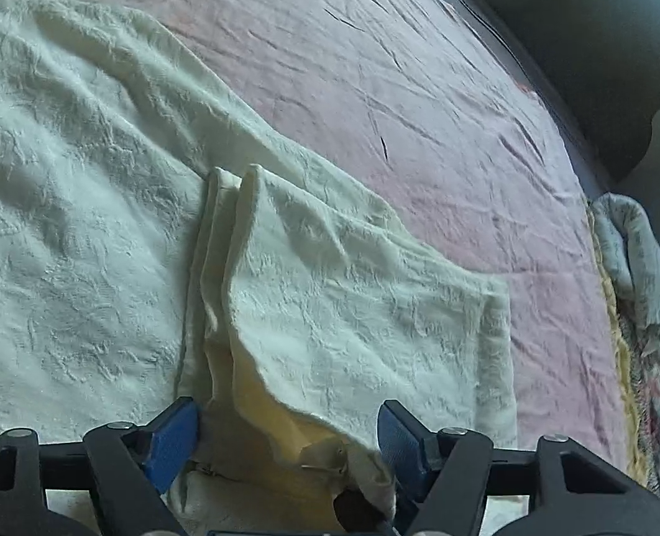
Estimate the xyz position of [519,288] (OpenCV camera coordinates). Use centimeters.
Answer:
(18.8, 1.8, 43.3)

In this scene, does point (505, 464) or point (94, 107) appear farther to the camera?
point (94, 107)

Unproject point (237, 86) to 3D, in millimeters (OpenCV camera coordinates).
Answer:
(-52, -105, 249)

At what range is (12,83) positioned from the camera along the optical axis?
13.1 centimetres

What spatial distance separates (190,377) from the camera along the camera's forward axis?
16.2 cm

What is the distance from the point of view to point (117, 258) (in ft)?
0.510

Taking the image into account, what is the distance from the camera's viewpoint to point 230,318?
16.8 cm

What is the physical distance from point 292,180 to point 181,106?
67mm

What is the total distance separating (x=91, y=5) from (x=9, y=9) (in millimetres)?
41

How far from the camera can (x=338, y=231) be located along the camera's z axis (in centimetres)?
22.4

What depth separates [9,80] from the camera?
130 millimetres

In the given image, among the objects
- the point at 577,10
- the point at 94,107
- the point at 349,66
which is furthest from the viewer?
the point at 577,10

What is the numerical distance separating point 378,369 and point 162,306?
105 mm

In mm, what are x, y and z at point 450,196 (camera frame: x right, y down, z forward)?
(105, -63, 392)

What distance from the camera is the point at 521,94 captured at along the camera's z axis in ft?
2.576

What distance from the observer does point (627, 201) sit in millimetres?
1037

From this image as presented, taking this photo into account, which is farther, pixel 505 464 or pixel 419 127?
pixel 419 127

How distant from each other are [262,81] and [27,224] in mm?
178

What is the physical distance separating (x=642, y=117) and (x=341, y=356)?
2.227 meters

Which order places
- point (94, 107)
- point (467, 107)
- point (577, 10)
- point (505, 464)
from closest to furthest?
1. point (505, 464)
2. point (94, 107)
3. point (467, 107)
4. point (577, 10)

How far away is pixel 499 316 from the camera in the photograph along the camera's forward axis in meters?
0.298

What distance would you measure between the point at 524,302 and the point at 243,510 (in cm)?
36.7

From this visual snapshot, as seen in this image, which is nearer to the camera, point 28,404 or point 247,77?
point 28,404
